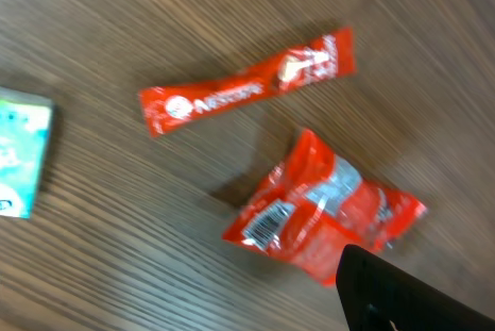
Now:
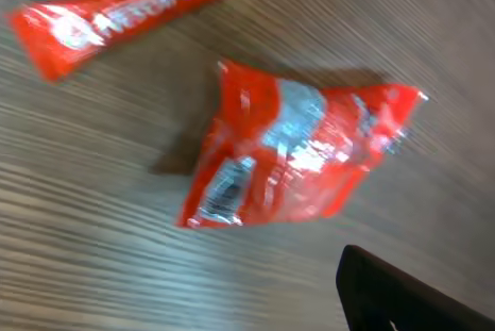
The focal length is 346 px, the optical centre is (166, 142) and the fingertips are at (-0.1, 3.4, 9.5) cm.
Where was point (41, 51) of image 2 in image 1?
[154, 117]
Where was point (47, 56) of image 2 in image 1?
[156, 120]
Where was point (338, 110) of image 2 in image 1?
[366, 194]
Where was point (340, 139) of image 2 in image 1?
[357, 215]
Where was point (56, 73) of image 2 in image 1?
[159, 132]
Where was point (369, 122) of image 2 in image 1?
[384, 214]
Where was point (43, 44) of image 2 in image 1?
[157, 112]
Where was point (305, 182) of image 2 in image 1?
[325, 241]
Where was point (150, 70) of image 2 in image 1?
[219, 137]
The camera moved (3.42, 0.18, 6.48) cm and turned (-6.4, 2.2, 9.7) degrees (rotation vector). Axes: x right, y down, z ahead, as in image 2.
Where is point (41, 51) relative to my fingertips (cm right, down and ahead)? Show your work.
Match in image 1: (154, 117)
Lens distortion: small
With the camera's turn undone = (154, 117) rotated by (6.4, -2.2, -9.7) degrees = (133, 81)
Parallax in x = 133 - 41 = 92 px
Pixels from centre = 133 - 166 = -33 px
Depth = (focal length × move right - pixels from centre × move ahead) / parallax = (346 × 3.42 - (-33) × 6.48) / 92 = (1183.32 - (-213.84)) / 92 = 1397.16 / 92 = 15.2 cm
Right of the camera = (x - centre x) × depth / focal length = (41 - 166) × 15.2 / 346 = -5.5 cm
Down from the camera = (y - centre y) × depth / focal length = (51 - 142) × 15.2 / 346 = -4.0 cm
Offset = (right, down, depth) - fingertips = (-5.5, -4.0, 15.2) - (-0.1, 3.4, 9.5) = (-5.4, -7.4, 5.7) cm
Is that point where the fingertips would close? no
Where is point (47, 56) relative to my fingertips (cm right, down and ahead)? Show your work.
Match in image 1: (156, 120)
Lens distortion: small
With the camera's turn undone = (156, 120) rotated by (6.4, -2.2, -9.7) degrees = (136, 84)
Parallax in x = 136 - 47 = 89 px
Pixels from centre = 136 - 166 = -30 px
Depth = (focal length × move right - pixels from centre × move ahead) / parallax = (346 × 3.42 - (-30) × 6.48) / 89 = (1183.32 - (-194.4)) / 89 = 1377.72 / 89 = 15.5 cm
Right of the camera = (x - centre x) × depth / focal length = (47 - 166) × 15.5 / 346 = -5.3 cm
Down from the camera = (y - centre y) × depth / focal length = (56 - 142) × 15.5 / 346 = -3.9 cm
Offset = (right, down, depth) - fingertips = (-5.3, -3.9, 15.5) - (-0.1, 3.4, 9.5) = (-5.2, -7.3, 6.0) cm
Is that point where the fingertips would close? no
